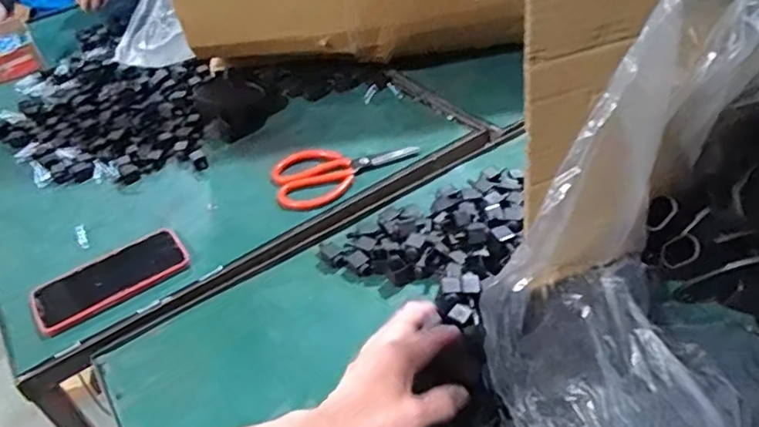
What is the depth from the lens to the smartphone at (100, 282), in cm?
65.6
